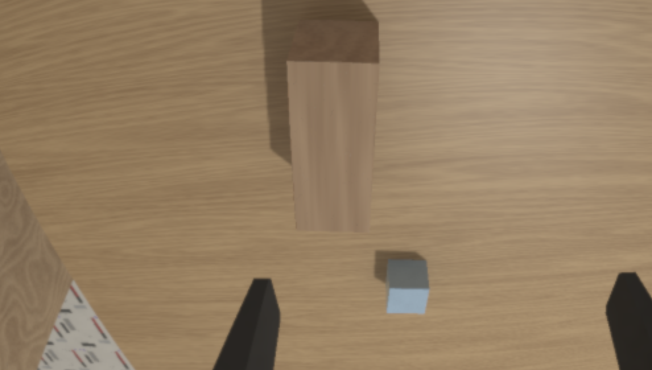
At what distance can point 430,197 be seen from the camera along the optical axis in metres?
0.316

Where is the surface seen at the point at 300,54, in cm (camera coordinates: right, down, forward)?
(-1.1, -5.4, 22.1)

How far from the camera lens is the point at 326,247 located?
34.8cm

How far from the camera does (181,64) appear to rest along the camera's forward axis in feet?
0.887

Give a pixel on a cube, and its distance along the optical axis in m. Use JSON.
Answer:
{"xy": [407, 286], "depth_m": 0.333}

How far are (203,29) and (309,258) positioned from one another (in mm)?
166

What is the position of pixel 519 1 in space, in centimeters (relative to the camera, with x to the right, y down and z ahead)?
(8.9, -8.8, 23.6)

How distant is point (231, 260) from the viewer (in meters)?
0.361

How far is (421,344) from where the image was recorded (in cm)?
41.2

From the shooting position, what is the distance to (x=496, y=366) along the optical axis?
431 millimetres

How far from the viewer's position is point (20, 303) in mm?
689

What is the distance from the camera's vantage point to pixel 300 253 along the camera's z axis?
1.157 ft
